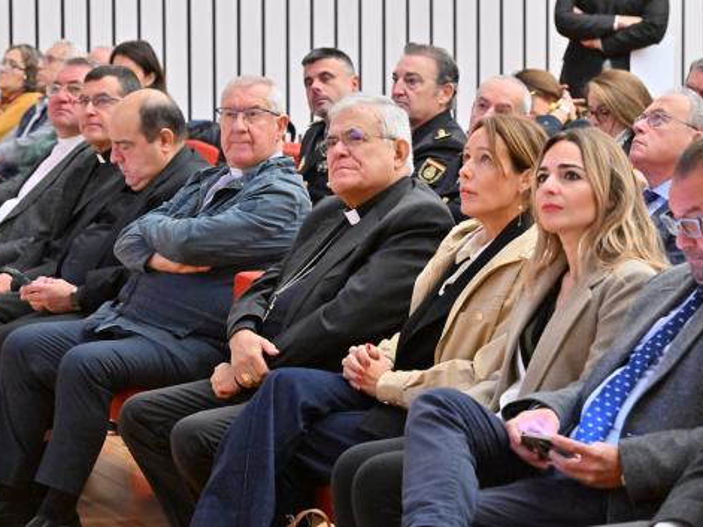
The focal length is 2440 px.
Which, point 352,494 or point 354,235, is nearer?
point 352,494

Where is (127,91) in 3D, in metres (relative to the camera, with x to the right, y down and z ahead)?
(-0.78, -0.60, 8.52)

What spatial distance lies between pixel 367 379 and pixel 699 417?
140cm

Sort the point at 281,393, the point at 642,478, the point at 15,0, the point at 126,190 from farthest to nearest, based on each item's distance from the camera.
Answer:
1. the point at 15,0
2. the point at 126,190
3. the point at 281,393
4. the point at 642,478

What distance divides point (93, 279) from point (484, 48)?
23.9ft

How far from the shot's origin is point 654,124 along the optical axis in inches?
257

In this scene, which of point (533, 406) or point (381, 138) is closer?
point (533, 406)

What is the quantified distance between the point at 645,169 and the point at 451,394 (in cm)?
200

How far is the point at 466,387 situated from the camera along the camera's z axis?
5.20 metres

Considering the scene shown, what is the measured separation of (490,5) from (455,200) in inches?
272

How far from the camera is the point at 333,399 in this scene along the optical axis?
558 cm

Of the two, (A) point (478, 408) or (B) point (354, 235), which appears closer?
(A) point (478, 408)

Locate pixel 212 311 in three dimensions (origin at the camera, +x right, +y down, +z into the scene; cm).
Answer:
(-39, 13, 679)

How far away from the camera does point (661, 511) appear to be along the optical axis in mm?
3972

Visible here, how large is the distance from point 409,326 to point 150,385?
48.5 inches

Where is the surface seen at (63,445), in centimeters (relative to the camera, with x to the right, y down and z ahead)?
(-76, 48, 642)

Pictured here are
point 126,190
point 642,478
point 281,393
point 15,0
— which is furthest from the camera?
point 15,0

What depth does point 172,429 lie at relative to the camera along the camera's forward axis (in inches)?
235

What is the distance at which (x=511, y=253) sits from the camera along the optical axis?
5.39m

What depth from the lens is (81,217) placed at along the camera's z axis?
26.5ft

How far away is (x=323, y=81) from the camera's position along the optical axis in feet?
32.0

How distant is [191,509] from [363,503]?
1521mm

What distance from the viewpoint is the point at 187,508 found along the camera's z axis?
627cm
